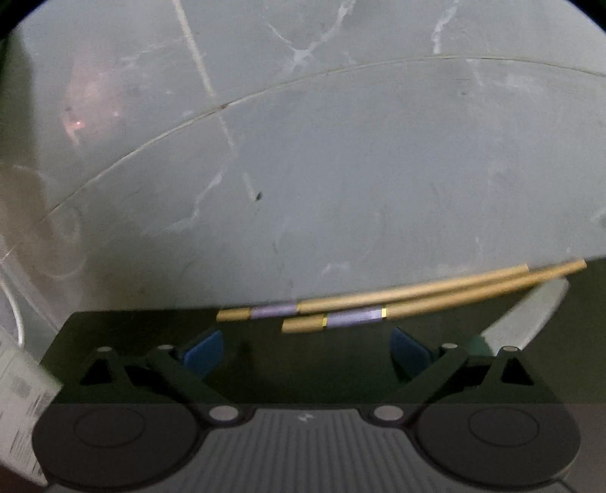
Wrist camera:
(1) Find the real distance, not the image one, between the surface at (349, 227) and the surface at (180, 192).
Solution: As the crow flies, the surface at (349, 227) to the surface at (180, 192) is 5.0 in.
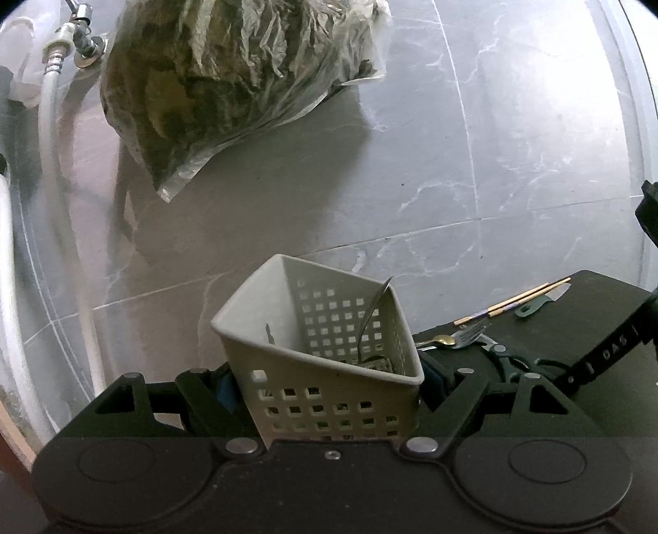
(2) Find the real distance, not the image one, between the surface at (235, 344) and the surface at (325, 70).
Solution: As the crow flies, the surface at (235, 344) to the surface at (325, 70) is 8.0 in.
